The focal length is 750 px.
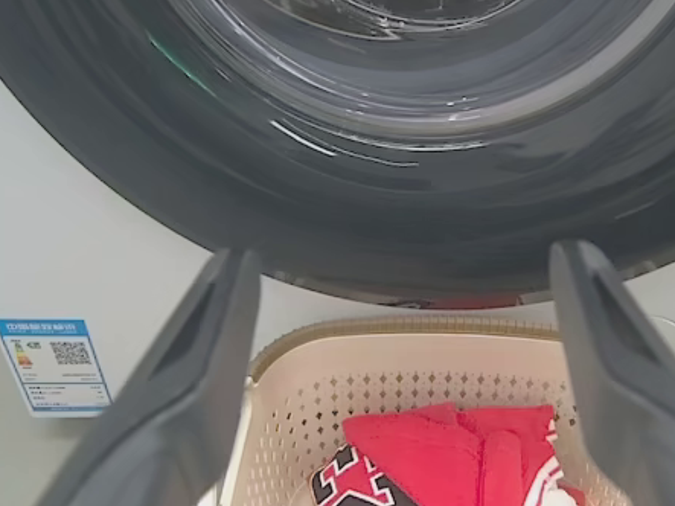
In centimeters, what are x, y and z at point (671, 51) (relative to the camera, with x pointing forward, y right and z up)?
(36.1, 17.1, 10.3)

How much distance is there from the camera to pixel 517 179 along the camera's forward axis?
397 mm

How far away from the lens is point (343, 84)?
41.8 centimetres

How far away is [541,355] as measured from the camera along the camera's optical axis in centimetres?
49.7

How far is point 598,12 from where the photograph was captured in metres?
0.384

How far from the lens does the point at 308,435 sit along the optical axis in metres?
0.532

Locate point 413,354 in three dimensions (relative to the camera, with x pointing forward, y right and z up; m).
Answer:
(0.522, 0.054, -0.070)

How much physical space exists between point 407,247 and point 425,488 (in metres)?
0.152

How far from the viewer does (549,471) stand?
47.9cm

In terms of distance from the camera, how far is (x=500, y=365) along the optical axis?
51.5 centimetres

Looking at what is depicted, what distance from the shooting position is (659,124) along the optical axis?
36.9cm

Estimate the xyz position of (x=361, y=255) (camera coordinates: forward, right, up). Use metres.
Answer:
(0.426, 0.015, -0.001)

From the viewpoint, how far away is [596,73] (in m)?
0.379
